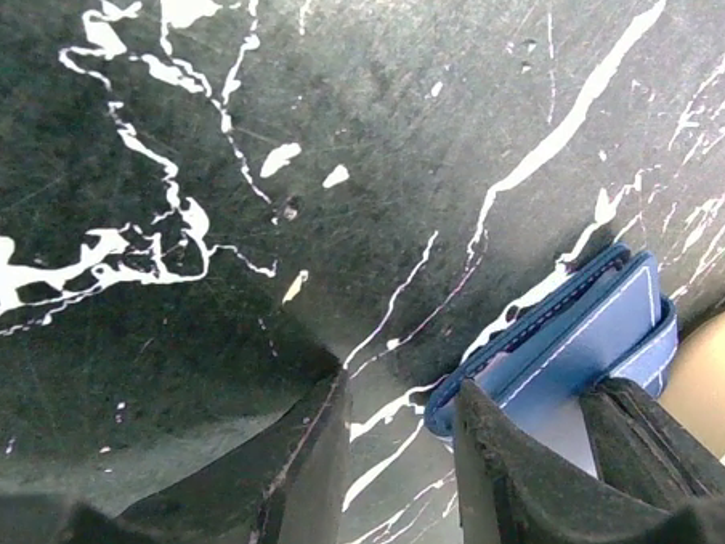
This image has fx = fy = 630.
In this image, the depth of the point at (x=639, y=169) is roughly 15 centimeters.
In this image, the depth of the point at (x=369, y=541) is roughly 22 centimeters.
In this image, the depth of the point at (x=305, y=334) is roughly 13 centimeters.
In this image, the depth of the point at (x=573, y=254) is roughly 16 centimeters.
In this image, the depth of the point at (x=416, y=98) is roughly 11 centimeters.
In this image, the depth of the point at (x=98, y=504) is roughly 13 centimeters.
